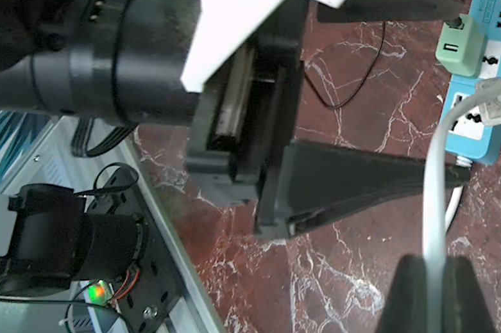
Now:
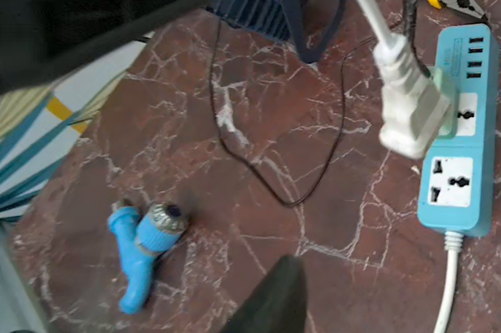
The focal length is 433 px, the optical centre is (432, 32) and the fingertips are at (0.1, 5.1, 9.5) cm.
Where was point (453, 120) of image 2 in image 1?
[478, 62]
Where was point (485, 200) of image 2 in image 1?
[496, 136]
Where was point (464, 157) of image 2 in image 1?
[482, 97]
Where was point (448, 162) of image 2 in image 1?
[467, 99]
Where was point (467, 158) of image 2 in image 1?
[485, 98]
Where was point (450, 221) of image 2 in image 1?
[462, 149]
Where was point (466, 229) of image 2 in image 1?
[475, 158]
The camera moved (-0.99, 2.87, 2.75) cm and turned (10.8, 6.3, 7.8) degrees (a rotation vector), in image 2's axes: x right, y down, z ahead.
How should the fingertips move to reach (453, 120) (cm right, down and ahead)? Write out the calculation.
In image 1: (478, 62)
Lens distortion: small, but non-square pixels can throw off triangulation
Estimated depth ≈ 33.7 cm
Right of the camera ≈ 1.6 cm
Down from the camera ≈ 6.4 cm
From the fingertips = (right, down, depth) - fingertips = (1.6, 6.4, 33.7) - (0.1, 5.1, 9.5) = (1.5, 1.3, 24.2) cm
Would the fingertips close on that exact spot? no
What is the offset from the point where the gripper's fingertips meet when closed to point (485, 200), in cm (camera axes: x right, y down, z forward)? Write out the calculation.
In image 1: (496, 136)
Lens distortion: small, but non-square pixels can throw off triangulation
Estimated depth ≈ 32.7 cm
Right of the camera ≈ 4.0 cm
Down from the camera ≈ 11.9 cm
From the fingertips = (right, down, depth) - fingertips = (4.0, 11.9, 32.7) - (0.1, 5.1, 9.5) = (3.9, 6.8, 23.2) cm
Would the fingertips close on that exact spot? no
